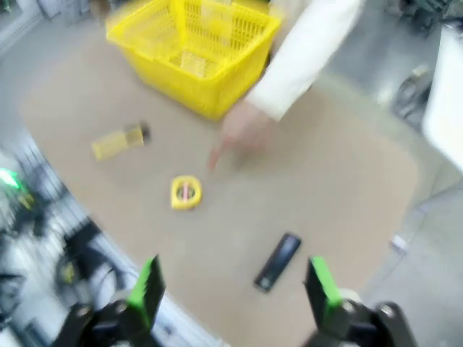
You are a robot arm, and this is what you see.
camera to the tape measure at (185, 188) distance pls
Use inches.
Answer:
About 20 in.
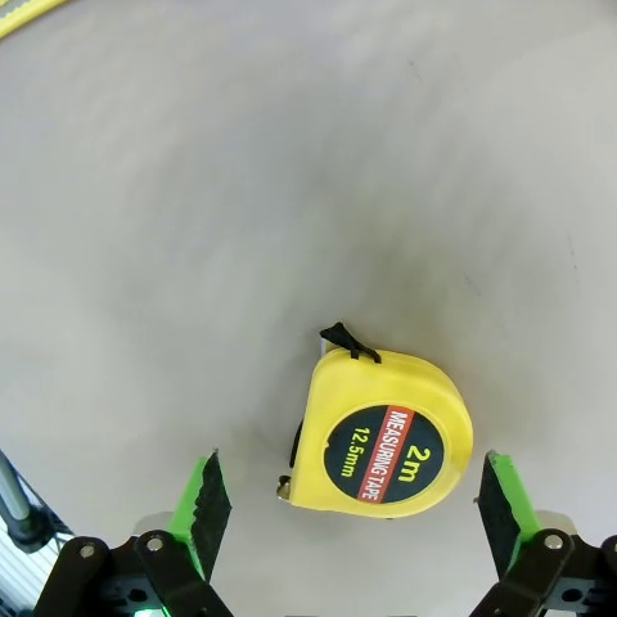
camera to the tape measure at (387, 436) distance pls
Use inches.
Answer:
About 6 in.
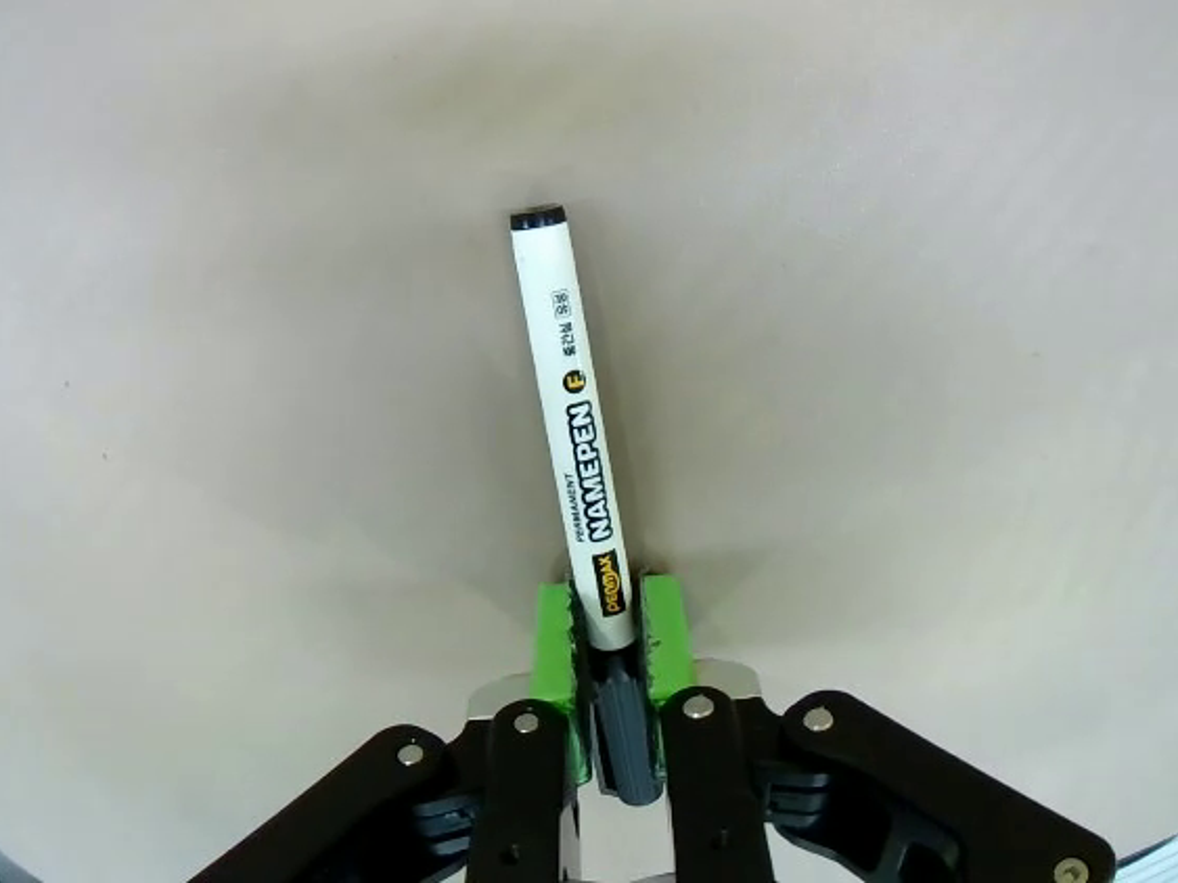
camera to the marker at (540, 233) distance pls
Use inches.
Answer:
About 5 in.
